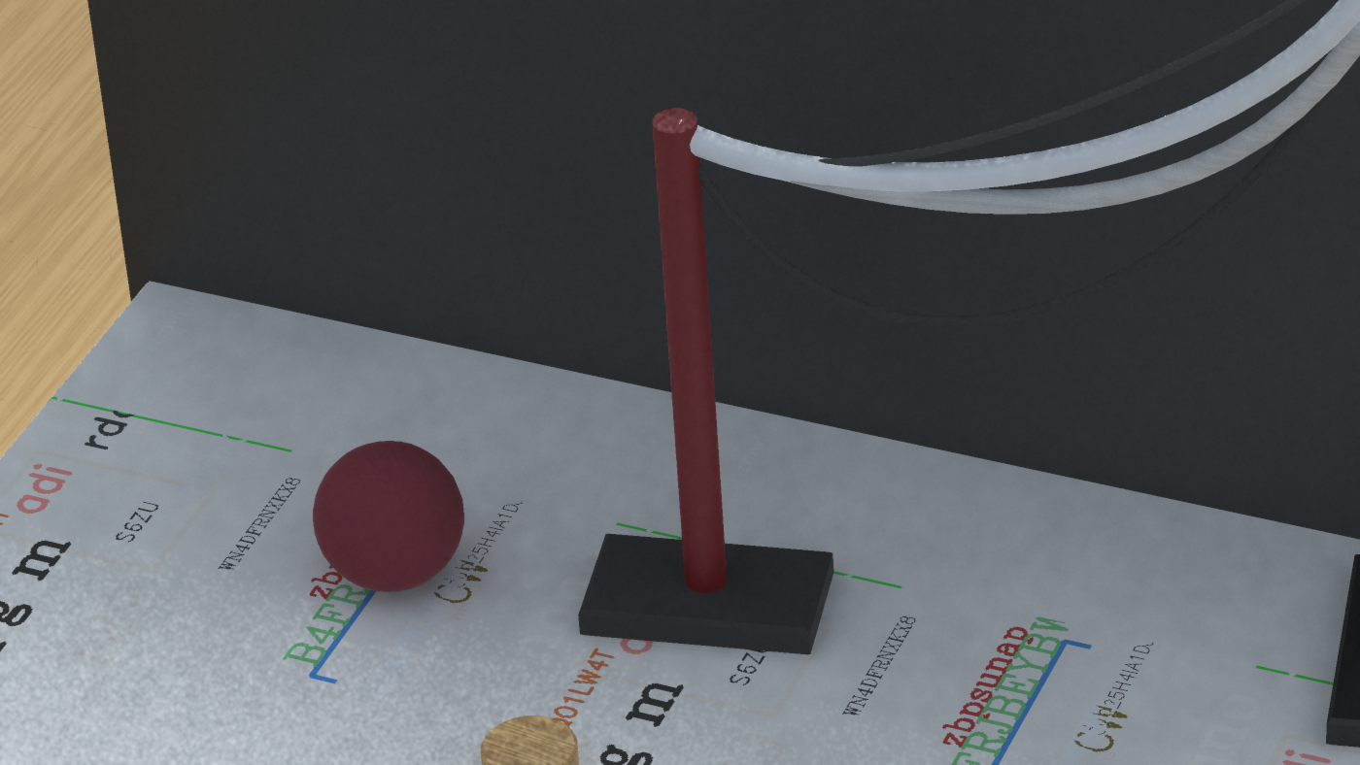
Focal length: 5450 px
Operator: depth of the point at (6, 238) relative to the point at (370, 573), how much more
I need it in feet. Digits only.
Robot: 5.8
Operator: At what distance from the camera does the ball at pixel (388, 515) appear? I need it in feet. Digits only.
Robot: 7.8
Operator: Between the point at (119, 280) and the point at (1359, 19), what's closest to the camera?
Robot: point at (1359, 19)
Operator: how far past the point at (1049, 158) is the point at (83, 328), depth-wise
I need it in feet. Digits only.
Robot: 6.1
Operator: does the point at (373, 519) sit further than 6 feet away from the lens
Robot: yes
